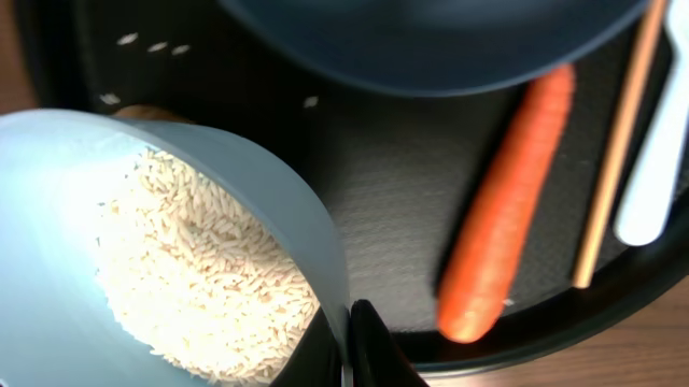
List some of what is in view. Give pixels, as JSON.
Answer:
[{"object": "white bowl", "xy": [162, 247]}]

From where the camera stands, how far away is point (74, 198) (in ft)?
0.377

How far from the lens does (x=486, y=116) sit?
17.3 cm

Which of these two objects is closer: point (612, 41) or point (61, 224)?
point (61, 224)

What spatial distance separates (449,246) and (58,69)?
0.721 ft

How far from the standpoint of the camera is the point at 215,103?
0.588 ft

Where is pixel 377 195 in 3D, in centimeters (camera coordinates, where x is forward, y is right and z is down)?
(18.3, 1.5, 0.1)

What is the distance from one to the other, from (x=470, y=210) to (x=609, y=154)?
7.1cm

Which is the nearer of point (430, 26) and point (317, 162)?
point (430, 26)

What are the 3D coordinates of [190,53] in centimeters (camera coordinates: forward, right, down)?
(17.5, -8.0, -7.1)

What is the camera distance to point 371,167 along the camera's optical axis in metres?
0.181

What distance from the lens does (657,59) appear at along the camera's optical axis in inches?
6.30

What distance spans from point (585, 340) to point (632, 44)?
0.146 m

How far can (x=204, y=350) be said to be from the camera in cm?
12.7

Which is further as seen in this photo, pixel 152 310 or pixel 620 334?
pixel 620 334

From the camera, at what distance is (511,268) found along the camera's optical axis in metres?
0.164

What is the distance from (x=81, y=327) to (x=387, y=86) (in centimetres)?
14.1

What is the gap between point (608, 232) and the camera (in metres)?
0.177
